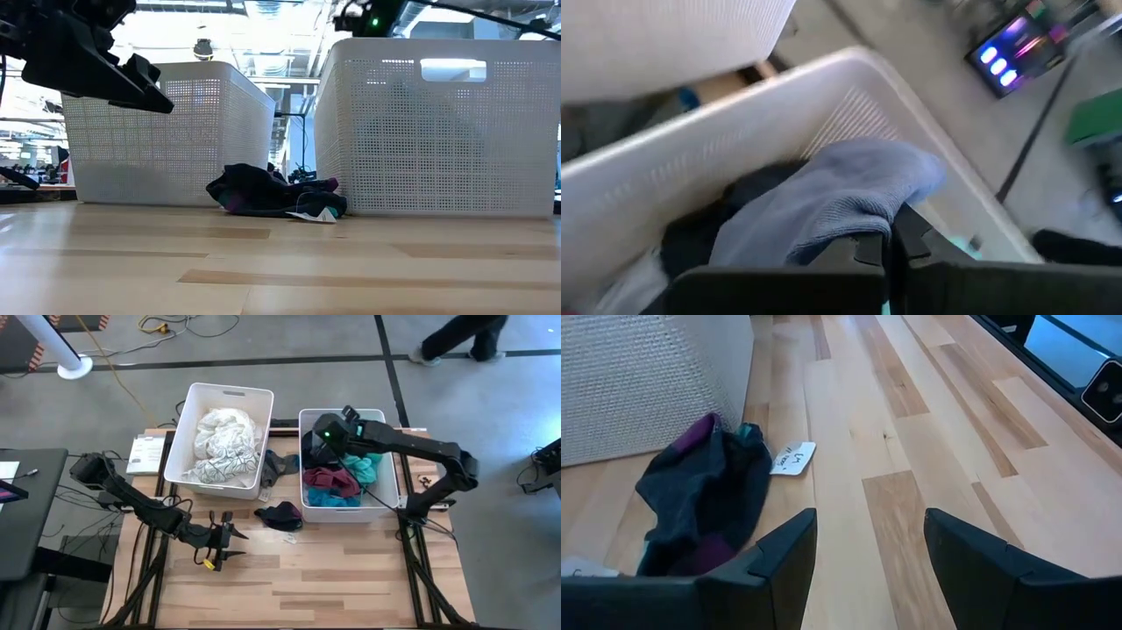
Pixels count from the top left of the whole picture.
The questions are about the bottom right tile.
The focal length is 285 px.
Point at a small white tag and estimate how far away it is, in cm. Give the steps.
Position in the image: (793, 456)
Endpoints: (774, 458), (810, 458)
Size in pixels = 810 - 774 = 36 px
Physical size ≈ 3.7 cm
Depth = focal length × physical size / size in pixels = 285 × 3.7 / 36 = 29.3 cm
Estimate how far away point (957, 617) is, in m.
0.083
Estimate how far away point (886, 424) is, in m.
0.300
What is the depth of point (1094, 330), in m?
1.710
